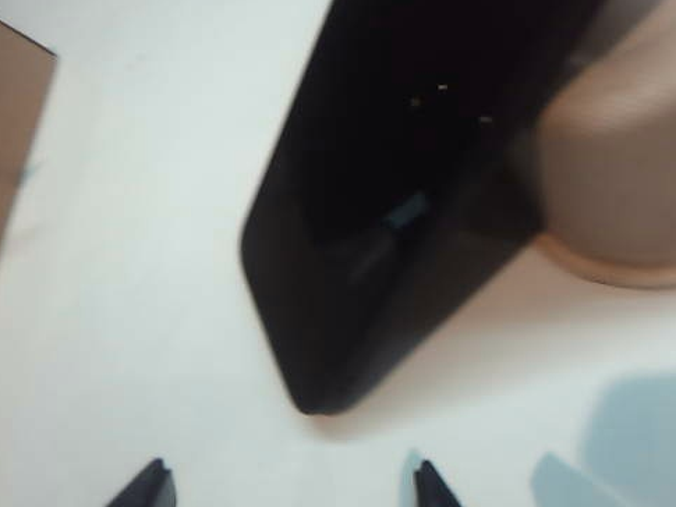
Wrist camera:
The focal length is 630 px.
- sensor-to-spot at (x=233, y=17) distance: 315 millimeters
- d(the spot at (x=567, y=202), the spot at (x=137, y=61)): 275 millimeters
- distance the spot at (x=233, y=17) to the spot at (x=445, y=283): 195 millimeters
